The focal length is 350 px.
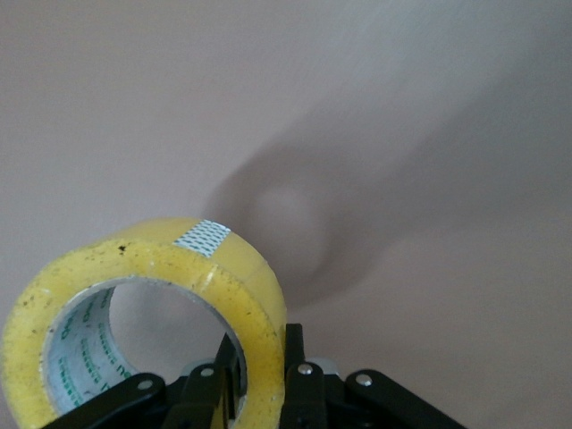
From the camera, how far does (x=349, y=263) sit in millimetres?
249

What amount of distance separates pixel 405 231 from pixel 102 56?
0.796ft

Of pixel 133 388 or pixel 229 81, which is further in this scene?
pixel 229 81

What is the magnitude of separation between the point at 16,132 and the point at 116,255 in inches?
8.26

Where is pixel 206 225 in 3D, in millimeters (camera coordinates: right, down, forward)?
(-36, 4, 151)

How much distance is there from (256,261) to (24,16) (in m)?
0.24

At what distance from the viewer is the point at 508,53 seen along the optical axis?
0.697 feet

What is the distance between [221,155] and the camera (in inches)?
9.55

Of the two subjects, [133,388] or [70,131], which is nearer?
[133,388]

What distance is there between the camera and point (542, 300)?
24.1cm

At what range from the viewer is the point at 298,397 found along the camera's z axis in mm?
98

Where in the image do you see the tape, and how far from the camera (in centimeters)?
(152, 313), 27.1 centimeters

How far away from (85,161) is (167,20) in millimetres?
116

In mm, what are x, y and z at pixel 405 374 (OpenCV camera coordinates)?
(89, 121, 261)

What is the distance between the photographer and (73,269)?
12.1cm

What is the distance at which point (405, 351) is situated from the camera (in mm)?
258

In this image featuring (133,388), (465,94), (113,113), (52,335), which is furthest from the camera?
(113,113)

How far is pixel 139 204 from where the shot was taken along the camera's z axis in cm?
25.6
